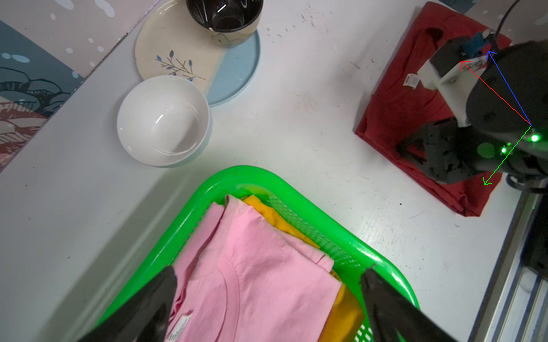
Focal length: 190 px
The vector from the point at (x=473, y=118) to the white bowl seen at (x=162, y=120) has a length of 14.0 inches.
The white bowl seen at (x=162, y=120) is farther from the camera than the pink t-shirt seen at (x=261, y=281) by 2.1 inches.
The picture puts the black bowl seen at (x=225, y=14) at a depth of 12.1 inches.
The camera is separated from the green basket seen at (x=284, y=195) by 8.2 inches.
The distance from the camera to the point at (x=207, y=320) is 9.1 inches.
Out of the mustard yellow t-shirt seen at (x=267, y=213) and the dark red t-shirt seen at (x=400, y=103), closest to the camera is the mustard yellow t-shirt.
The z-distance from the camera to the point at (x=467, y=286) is 11.3 inches.
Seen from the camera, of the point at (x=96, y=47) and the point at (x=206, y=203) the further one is the point at (x=96, y=47).
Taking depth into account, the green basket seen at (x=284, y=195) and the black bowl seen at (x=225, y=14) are 11.4 inches apart.
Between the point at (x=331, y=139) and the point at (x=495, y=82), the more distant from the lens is the point at (x=331, y=139).
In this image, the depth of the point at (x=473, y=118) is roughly 6.5 inches.
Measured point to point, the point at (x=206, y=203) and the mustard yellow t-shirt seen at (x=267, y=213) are 3.2 inches apart.
